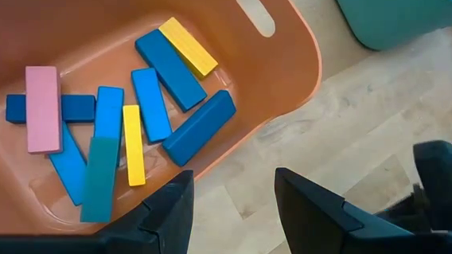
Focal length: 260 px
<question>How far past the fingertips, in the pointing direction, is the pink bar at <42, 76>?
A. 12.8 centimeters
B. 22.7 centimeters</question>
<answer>A. 12.8 centimeters</answer>
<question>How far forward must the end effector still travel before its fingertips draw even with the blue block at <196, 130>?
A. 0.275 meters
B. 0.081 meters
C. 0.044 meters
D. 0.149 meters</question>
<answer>D. 0.149 meters</answer>
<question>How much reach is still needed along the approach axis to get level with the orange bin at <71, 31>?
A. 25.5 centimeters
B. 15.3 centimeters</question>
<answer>B. 15.3 centimeters</answer>
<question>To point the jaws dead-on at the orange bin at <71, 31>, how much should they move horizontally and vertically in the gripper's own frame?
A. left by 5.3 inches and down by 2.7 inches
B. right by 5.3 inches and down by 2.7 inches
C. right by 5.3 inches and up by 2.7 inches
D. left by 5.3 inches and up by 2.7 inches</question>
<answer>D. left by 5.3 inches and up by 2.7 inches</answer>
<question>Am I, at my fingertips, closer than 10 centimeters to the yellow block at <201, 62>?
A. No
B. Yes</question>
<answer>A. No</answer>
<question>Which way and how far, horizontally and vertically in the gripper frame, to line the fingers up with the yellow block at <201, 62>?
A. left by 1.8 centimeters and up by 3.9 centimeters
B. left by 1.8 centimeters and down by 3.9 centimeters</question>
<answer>A. left by 1.8 centimeters and up by 3.9 centimeters</answer>
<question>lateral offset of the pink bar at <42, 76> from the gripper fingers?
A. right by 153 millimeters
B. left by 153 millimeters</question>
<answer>B. left by 153 millimeters</answer>
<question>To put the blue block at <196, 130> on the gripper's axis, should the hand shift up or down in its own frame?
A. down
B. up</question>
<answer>A. down</answer>
